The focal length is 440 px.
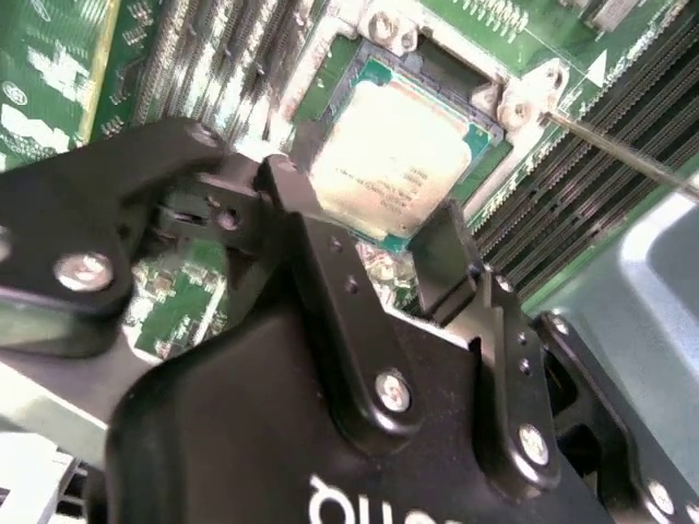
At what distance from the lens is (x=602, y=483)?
9.0cm

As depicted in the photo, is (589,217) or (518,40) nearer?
(518,40)

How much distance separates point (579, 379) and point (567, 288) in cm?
7.2

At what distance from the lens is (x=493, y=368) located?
88mm

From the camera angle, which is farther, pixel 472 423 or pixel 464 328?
pixel 464 328

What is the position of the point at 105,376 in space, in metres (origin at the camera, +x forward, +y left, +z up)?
(0.064, 0.036, -0.017)

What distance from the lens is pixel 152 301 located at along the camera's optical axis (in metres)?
0.19

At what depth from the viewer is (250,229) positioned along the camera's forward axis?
110mm

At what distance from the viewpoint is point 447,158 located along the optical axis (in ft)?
0.44

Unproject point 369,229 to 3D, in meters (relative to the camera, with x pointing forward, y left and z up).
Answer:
(0.153, -0.008, 0.011)

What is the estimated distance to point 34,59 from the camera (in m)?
0.13

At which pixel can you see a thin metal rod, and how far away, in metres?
(635, 158), 0.140 metres

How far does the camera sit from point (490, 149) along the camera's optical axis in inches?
5.47

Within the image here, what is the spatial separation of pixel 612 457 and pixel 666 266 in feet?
0.27

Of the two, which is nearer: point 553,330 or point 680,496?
point 680,496

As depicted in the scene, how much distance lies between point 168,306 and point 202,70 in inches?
4.14

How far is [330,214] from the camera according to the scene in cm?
14.9

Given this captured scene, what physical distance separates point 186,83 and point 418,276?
9.4 centimetres

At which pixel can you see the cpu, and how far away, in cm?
(399,154), 13.4 cm
